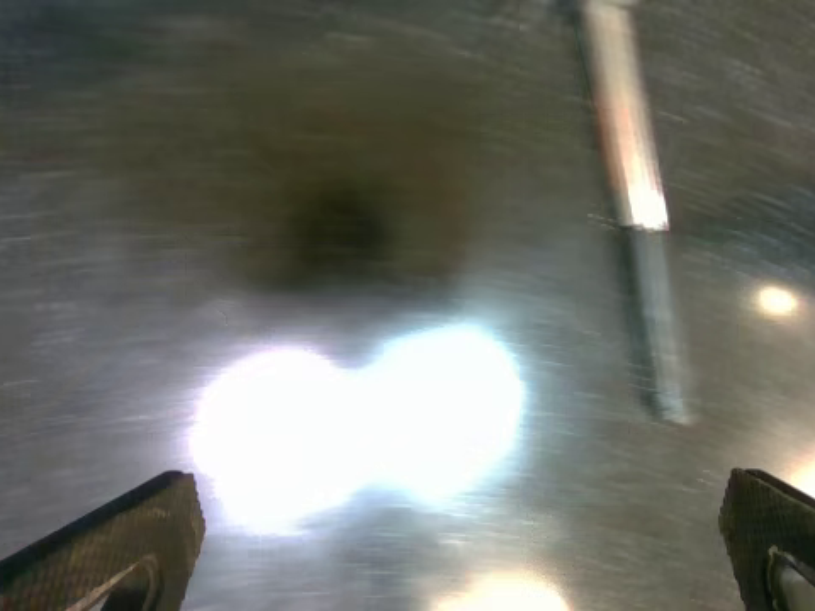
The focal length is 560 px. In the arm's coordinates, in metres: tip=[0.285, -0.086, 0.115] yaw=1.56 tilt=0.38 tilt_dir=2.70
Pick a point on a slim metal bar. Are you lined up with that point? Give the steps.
Slim metal bar: pixel (635, 221)
Where the gripper would land: (416, 349)
Error right in the picture ≈ 0.083 m
Error up in the picture ≈ 0.049 m
Picture right, in the arm's axes = (cos(yaw), sin(yaw)) = (cos(1.56), sin(1.56)) = (0.011, 1.000)
Picture up, in the arm's axes = (-sin(yaw), cos(yaw)) = (-1.000, 0.011)
Move = error right · picture right + error up · picture up = 0.083 · (0.011, 1.000) + 0.049 · (-1.000, 0.011) = (-0.048, 0.084) m
Target = tip + move = (0.285, -0.086) + (-0.048, 0.084) = (0.237, -0.002) m
Distance to move = √((-0.048)² + 0.084²) = 0.097 m
Lined up (within 0.02 m)? 0.097 ≥ 0.02, so no
